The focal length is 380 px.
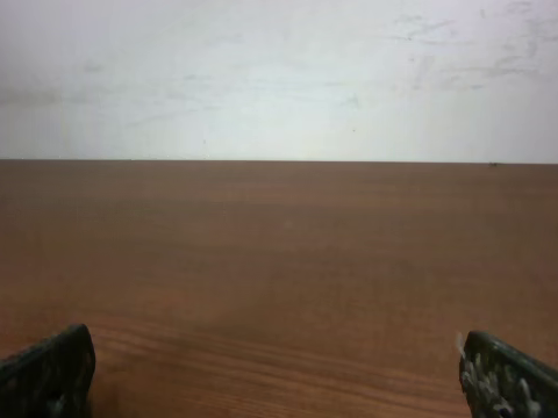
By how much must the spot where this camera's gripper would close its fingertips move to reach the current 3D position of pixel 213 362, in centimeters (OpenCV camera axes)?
(-5.3, 8.9, 20.8)

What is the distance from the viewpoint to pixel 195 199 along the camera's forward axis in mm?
562

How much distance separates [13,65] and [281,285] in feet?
2.277

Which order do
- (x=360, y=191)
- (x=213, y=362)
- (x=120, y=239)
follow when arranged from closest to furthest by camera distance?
(x=213, y=362) < (x=120, y=239) < (x=360, y=191)

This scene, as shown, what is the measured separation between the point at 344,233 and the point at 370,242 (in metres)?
0.033

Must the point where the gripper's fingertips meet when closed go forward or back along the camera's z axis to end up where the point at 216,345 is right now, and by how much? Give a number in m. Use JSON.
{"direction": "forward", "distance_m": 0.223}

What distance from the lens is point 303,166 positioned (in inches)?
24.63

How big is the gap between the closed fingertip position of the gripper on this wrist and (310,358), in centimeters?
22.0

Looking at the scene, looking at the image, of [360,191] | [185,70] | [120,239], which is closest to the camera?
[120,239]

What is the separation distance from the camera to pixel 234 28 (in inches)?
22.51

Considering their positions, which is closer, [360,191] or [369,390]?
[369,390]

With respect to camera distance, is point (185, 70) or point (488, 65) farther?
point (185, 70)

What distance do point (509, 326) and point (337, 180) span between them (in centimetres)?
31.6

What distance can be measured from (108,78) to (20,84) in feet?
0.668

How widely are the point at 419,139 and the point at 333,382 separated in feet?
1.394

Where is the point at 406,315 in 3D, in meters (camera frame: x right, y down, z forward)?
(0.110, 0.092, 0.325)

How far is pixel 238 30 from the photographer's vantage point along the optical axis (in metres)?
0.571

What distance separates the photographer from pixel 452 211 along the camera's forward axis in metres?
0.462

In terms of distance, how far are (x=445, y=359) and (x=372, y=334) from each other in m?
0.057

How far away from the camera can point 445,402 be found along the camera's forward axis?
255mm

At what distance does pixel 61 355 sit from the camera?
81mm

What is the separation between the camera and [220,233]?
0.473 metres

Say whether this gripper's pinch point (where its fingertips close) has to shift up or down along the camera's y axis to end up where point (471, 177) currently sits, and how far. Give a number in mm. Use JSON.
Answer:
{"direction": "up", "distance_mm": 81}

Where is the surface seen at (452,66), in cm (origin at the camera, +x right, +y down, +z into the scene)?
(24.2, -19.8, 52.1)

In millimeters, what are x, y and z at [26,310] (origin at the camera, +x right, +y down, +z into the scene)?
(-257, 103, 381)

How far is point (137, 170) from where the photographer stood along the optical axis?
2.264 feet
